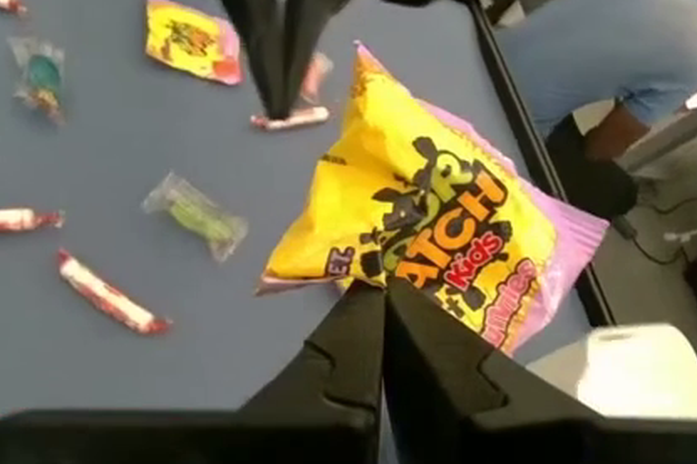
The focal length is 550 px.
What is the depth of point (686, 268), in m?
2.266
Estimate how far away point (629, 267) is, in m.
2.100
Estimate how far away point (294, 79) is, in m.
0.252
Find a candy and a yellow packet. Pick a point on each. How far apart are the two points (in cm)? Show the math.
Candy: pixel (92, 288), depth ≈ 33.1 cm
Yellow packet: pixel (421, 215), depth ≈ 10.5 cm
Offset in the image plane ≈ 17.2 cm
Depth offset = 33.1 - 10.5 = 22.6 cm
Total distance = sqrt(offset in the image plane^2 + depth offset^2) = sqrt(17.2^2 + 22.6^2) = 28.4 cm
